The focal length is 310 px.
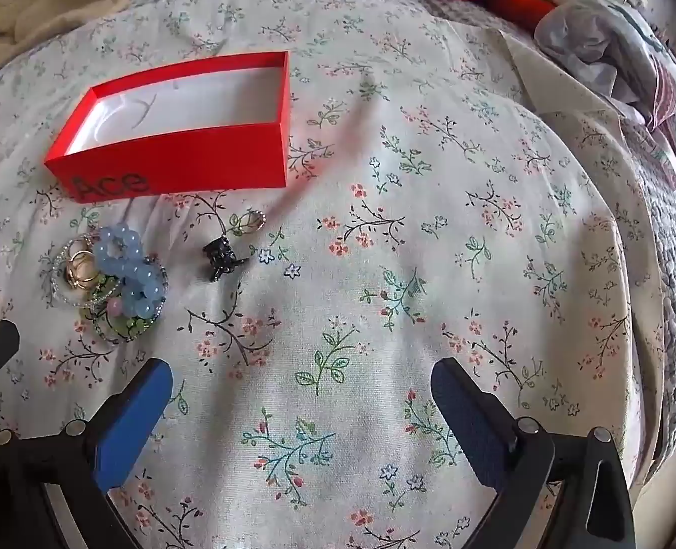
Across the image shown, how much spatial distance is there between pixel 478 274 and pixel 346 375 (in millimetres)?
113

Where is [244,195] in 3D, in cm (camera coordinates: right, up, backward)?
(-6.1, 5.3, -19.4)

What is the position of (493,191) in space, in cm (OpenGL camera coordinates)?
(13.0, 6.7, -22.6)

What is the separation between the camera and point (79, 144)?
0.16m

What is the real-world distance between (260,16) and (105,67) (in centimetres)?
24.4

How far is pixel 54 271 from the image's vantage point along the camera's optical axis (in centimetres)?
15.5

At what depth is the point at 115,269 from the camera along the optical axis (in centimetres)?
16.1

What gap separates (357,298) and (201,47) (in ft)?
1.28

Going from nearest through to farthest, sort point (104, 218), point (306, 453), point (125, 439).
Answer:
point (125, 439) → point (306, 453) → point (104, 218)

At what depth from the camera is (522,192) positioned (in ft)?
0.76

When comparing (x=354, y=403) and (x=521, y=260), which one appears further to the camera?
(x=521, y=260)

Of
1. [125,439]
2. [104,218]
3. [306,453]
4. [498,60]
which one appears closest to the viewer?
[125,439]

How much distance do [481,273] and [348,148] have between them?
0.435 ft

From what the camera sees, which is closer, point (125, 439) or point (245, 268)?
point (125, 439)

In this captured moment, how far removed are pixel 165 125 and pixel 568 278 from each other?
0.33 metres

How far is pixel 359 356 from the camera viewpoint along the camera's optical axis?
0.524ft

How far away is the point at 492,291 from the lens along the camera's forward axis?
0.632 feet

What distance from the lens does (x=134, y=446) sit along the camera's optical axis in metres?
0.07

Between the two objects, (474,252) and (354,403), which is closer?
(354,403)

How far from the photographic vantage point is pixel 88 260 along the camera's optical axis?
0.543 feet

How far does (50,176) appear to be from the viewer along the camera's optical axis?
18.1 cm

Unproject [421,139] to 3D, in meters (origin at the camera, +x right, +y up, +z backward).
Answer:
(0.074, 0.115, -0.241)

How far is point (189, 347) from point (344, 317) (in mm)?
87
